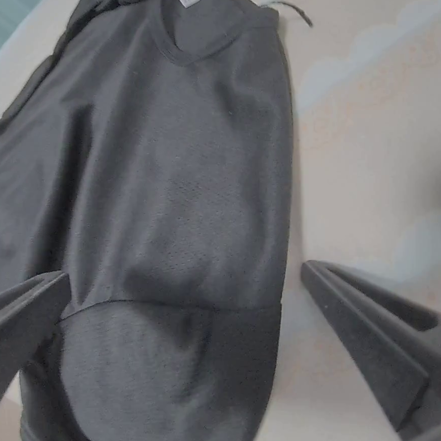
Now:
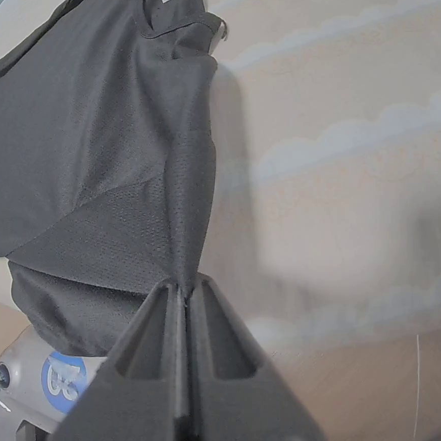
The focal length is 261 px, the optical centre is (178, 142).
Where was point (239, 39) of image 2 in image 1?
[338, 25]
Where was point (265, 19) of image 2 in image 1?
out of view
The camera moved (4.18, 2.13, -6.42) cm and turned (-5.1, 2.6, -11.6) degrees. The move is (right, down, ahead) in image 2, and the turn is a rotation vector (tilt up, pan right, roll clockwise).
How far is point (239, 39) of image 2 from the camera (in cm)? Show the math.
In image 1: (338, 25)
Lens distortion: too large to triangulate
Estimated depth ~ 17.3 cm
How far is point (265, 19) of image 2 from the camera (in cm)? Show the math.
In image 1: out of view, so can't triangulate
Estimated depth ~ 17.1 cm
